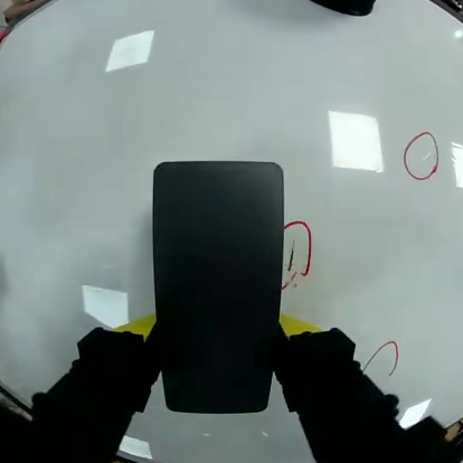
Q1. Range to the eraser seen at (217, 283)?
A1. Approx. 3.3 in

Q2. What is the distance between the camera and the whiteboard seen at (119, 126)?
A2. Approx. 5.5 in

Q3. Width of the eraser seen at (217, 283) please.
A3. Approx. 1.9 in

